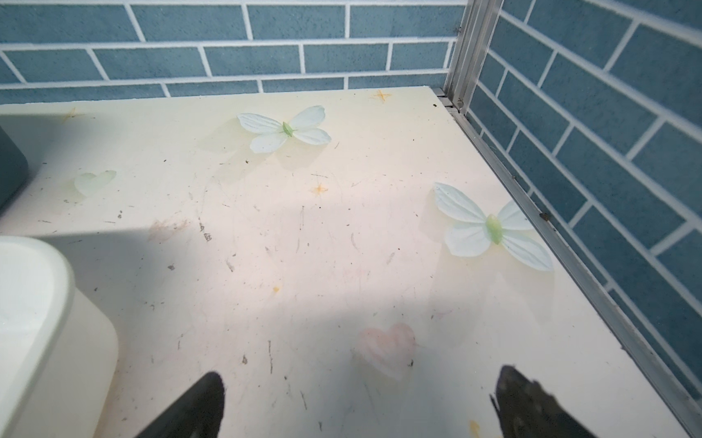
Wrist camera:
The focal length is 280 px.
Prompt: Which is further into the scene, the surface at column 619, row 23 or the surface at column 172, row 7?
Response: The surface at column 172, row 7.

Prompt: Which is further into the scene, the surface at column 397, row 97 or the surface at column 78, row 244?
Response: The surface at column 397, row 97.

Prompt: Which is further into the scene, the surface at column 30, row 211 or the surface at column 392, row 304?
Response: The surface at column 30, row 211.

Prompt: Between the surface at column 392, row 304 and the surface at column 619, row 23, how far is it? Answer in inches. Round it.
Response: 11 in.

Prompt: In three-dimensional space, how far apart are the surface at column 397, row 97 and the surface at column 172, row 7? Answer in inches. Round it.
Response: 11 in.

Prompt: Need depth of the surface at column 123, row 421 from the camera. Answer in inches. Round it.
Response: 6 in.

